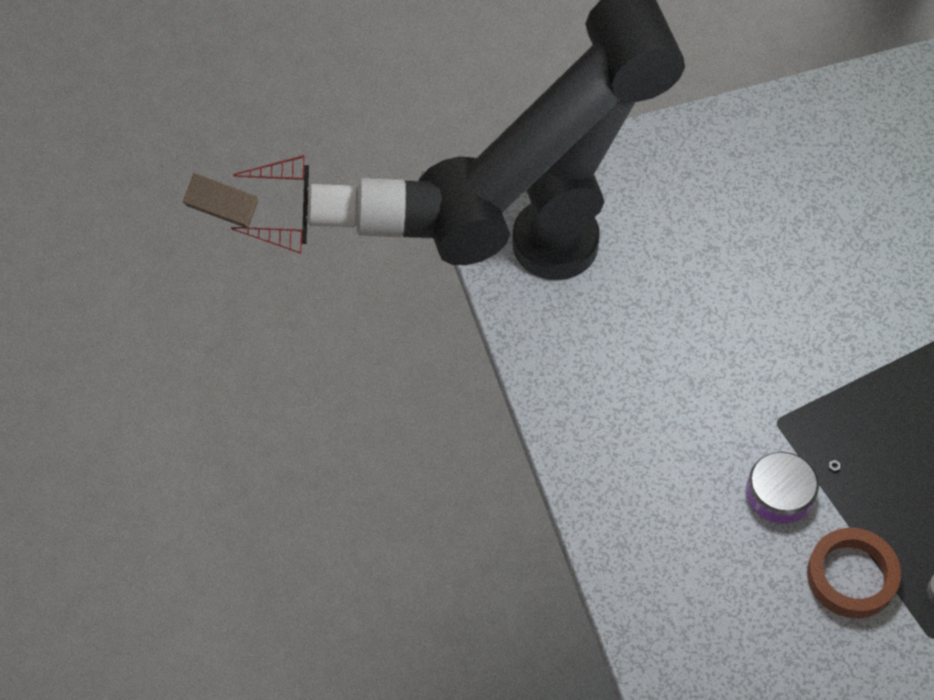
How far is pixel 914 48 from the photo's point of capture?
7.788ft

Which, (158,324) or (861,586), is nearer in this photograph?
(861,586)

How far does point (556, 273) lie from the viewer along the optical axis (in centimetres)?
215.6

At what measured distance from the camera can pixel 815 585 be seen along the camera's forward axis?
1921 millimetres

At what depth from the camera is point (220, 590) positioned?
2.843 metres

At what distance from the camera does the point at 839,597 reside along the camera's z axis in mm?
1911

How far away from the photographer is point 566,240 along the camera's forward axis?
213.6 centimetres

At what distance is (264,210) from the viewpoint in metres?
3.261

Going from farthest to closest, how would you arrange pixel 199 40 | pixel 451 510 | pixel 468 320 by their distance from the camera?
1. pixel 199 40
2. pixel 468 320
3. pixel 451 510

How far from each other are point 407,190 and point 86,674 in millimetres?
1270

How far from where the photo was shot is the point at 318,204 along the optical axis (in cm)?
190.7

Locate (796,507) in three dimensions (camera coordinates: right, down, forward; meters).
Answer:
(0.397, 0.190, 1.960)

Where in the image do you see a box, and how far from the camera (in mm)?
(221, 200), 1884 mm

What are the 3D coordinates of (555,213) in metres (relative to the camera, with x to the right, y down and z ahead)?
(0.112, -0.172, 2.050)

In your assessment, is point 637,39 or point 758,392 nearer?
point 637,39

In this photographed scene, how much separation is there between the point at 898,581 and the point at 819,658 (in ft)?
0.438

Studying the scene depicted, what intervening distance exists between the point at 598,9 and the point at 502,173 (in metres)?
0.219

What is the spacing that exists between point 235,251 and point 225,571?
68.2cm
